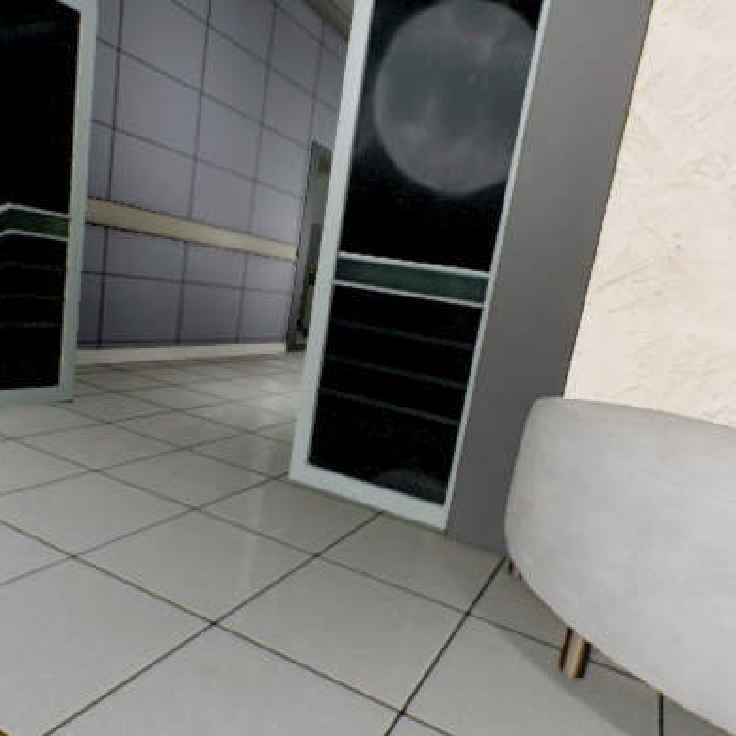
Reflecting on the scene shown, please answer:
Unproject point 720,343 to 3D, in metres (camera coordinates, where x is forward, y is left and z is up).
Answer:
(1.83, -1.04, 0.07)

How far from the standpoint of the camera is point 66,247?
10.0 feet

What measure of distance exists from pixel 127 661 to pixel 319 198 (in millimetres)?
8449

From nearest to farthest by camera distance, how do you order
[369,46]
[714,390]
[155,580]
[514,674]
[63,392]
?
[514,674] → [155,580] → [714,390] → [369,46] → [63,392]

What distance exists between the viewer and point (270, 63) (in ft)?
18.1

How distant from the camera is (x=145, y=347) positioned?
15.6ft

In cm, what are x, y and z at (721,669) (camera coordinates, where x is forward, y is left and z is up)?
(110, -65, -56)

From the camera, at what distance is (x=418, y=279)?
7.50ft

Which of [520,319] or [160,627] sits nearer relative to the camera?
[160,627]

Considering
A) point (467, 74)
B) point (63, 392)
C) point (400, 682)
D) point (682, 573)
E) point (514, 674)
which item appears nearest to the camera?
point (682, 573)

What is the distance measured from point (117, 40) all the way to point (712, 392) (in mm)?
4133

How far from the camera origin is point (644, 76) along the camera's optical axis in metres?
1.89

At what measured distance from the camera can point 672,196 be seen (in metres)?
1.87

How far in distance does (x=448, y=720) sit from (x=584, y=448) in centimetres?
67

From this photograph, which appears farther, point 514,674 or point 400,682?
point 514,674

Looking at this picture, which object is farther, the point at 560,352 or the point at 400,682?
the point at 560,352

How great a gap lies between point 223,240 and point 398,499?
143 inches

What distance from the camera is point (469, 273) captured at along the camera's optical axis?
220 centimetres

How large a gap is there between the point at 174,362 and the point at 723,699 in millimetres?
4474

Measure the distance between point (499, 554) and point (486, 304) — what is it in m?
0.89

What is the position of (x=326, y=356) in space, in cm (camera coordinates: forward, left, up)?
(247, 17, 4)

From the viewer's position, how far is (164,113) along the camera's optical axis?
453 centimetres

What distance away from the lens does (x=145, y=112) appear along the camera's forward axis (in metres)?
4.37
